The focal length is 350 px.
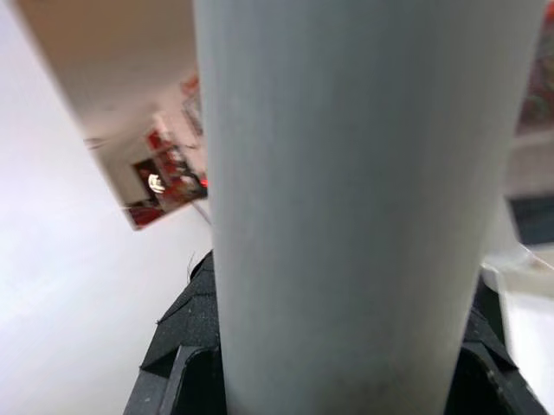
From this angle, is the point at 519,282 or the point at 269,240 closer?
the point at 269,240

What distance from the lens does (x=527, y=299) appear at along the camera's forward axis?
37.9cm

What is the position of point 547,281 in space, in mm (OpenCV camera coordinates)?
(296, 85, 379)

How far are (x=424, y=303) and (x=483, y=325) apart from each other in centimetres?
2.8

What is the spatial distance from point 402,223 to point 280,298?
2.1 cm

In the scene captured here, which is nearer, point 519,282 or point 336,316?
point 336,316

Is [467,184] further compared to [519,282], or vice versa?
[519,282]

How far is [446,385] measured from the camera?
63 millimetres

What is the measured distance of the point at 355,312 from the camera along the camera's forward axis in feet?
0.172

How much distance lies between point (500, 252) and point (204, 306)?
1.443 ft

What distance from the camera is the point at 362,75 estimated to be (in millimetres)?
41

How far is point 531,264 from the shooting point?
1.300 feet

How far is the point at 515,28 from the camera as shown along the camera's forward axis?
4.3 cm

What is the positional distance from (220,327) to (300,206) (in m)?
0.029

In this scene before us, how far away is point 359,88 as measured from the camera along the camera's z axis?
42mm

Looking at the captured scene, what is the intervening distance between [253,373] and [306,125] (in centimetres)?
4.1

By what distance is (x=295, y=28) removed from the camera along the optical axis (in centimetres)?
4.1

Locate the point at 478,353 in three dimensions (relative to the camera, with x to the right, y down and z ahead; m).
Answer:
(0.037, 0.028, 0.064)

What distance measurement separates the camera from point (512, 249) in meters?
0.401

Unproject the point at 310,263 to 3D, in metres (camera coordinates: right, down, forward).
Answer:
(0.005, 0.009, 0.050)

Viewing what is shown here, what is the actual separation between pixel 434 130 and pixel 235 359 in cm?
4.6
